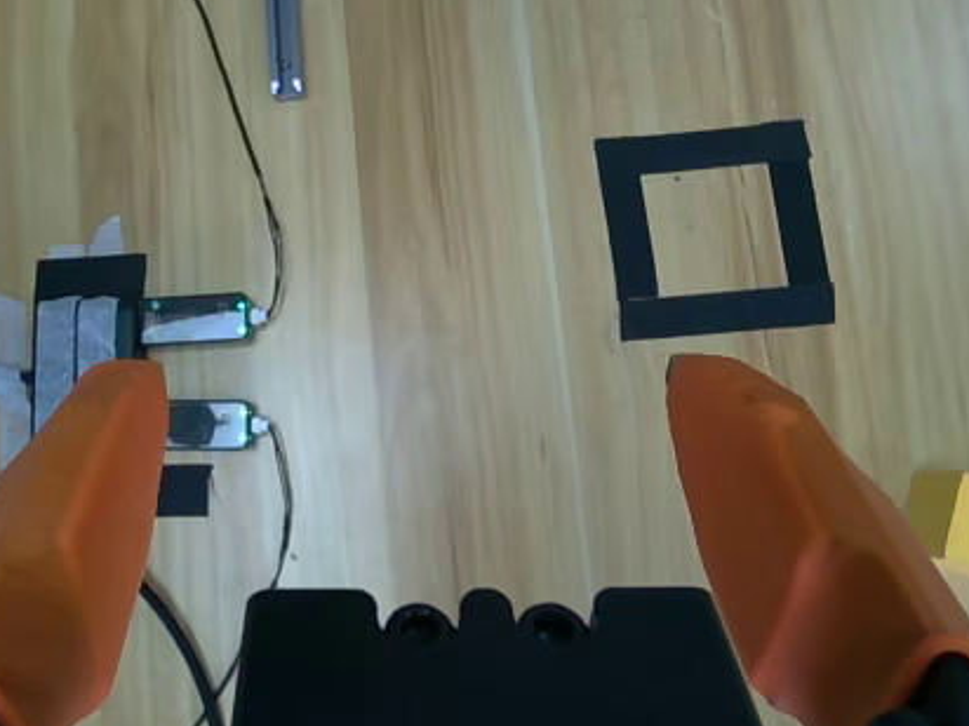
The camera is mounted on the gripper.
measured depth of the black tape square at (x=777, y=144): 452 millimeters
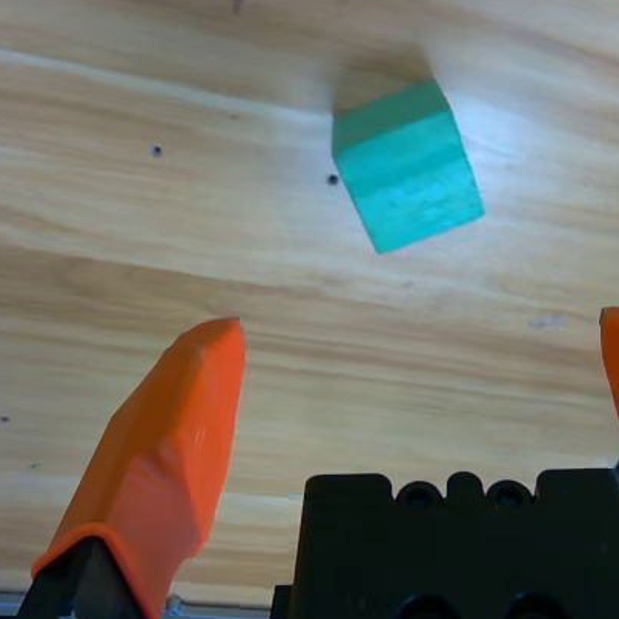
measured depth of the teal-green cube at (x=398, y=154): 192 millimeters
